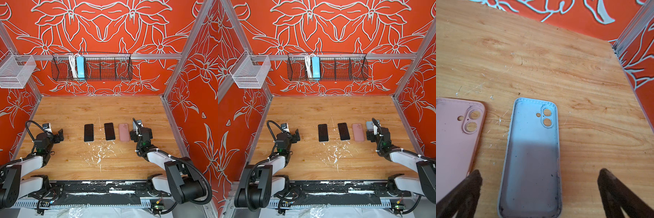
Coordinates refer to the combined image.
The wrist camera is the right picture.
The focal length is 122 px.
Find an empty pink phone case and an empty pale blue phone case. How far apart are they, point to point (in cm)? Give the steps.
Empty pink phone case: pixel (436, 147), depth ≈ 14.8 cm
Empty pale blue phone case: pixel (533, 143), depth ≈ 17.8 cm
Gap in the image plane ≈ 11.7 cm
Depth gap = 17.8 - 14.8 = 3.0 cm
Distance = √(gap in the image plane² + depth gap²) = √(11.7² + 3.0²) = 12.1 cm
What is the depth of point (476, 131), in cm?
16.8
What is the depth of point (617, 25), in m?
0.418
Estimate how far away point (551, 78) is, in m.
0.264
